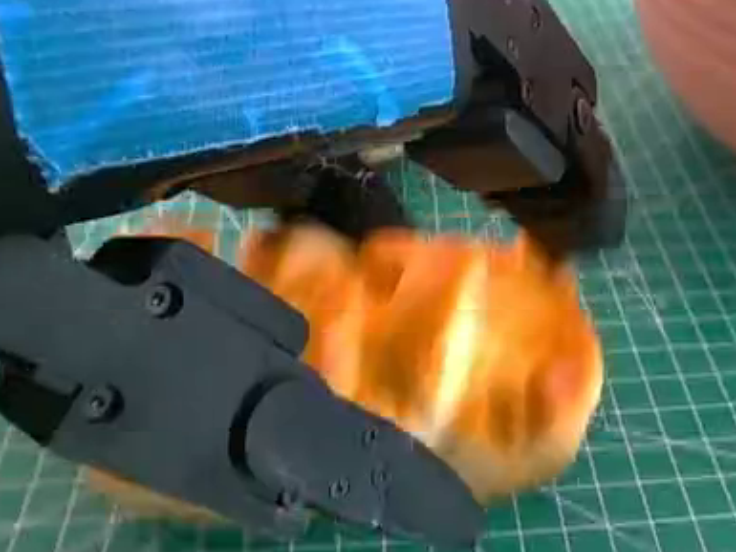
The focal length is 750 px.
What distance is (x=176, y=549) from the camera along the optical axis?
6.28 inches

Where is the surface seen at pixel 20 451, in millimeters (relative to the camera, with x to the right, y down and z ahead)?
(-77, 39, 178)

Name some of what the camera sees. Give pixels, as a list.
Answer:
- bread (457, 354)

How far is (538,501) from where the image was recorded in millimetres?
161

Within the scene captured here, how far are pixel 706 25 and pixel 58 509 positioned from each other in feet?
0.640

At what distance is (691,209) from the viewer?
22.9cm

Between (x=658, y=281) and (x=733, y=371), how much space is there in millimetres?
35

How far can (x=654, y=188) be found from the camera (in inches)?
9.34

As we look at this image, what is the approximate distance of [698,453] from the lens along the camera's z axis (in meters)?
0.167

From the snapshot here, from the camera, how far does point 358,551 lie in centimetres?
15.6

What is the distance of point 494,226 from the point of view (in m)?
0.232

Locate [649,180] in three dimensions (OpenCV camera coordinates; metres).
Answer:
(0.094, -0.032, 0.240)

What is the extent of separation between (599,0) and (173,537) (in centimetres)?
29.6

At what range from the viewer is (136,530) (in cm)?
16.3
